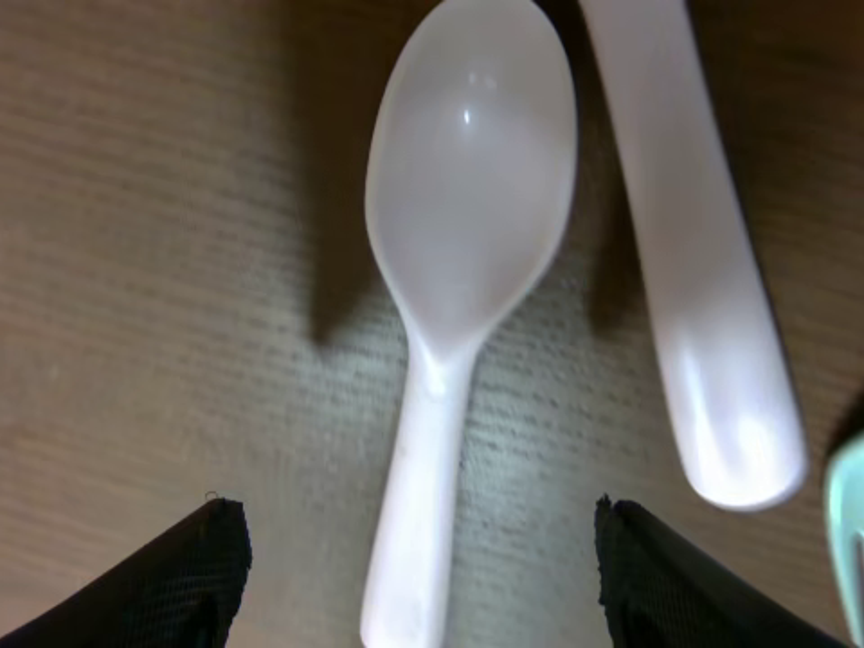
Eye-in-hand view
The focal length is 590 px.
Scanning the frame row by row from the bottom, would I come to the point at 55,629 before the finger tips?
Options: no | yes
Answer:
yes
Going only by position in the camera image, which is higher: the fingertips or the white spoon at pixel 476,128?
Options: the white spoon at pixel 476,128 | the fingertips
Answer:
the white spoon at pixel 476,128
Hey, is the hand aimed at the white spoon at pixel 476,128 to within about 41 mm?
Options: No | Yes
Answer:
No
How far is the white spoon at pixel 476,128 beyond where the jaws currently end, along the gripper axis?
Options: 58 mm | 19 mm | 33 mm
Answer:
19 mm
